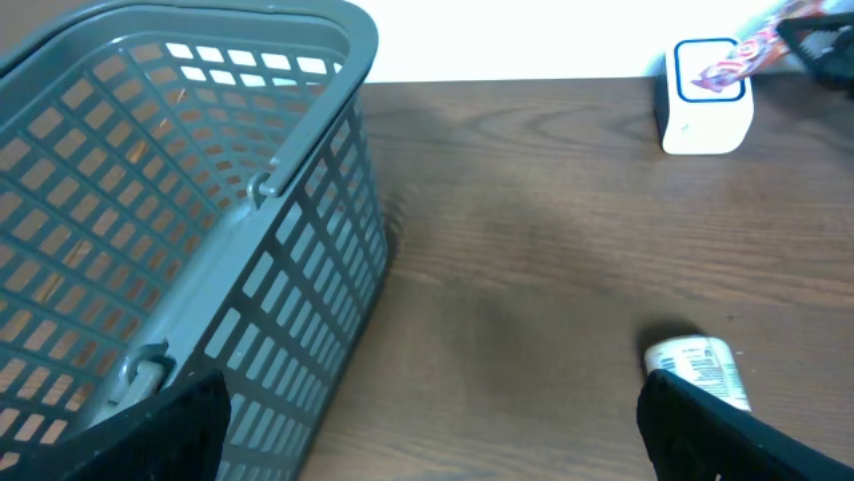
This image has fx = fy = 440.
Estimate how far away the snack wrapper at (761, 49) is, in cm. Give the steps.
Real size: about 4.0 cm
Edge pixels: (751, 36), (773, 64)
Apparent size = sqrt((773 - 751)^2 + (64 - 36)^2) = 36 px
Distance from the camera = focal length * real size / apparent size = 440 * 4.0 / 36 = 48.9 cm
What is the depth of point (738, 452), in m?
0.068
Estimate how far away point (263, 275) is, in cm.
24.9
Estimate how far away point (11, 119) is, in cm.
33.2
